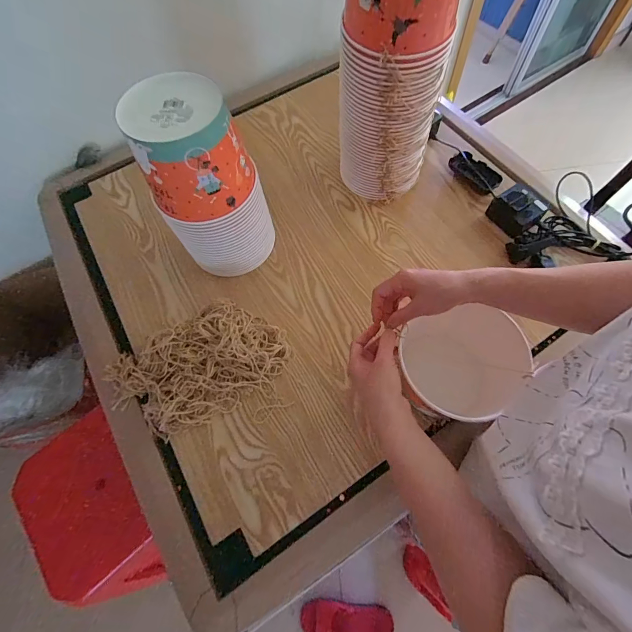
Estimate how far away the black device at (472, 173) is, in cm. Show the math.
Edge pixels: (452, 156), (496, 189)
Real span ≈ 11.2 cm
Span in pixels = √((496 - 452)² + (189 - 156)²) = 55 px
Focal length ≈ 350 px
Depth = focal length · real span / span in pixels = 350 · 11.2 / 55 = 71.3 cm
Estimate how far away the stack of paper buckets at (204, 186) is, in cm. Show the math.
Edge pixels: (153, 76), (247, 273)
Real span ≈ 34.3 cm
Span in pixels = √((247 - 153)² + (273 - 76)²) = 218 px
Depth = focal length · real span / span in pixels = 350 · 34.3 / 218 = 55.1 cm
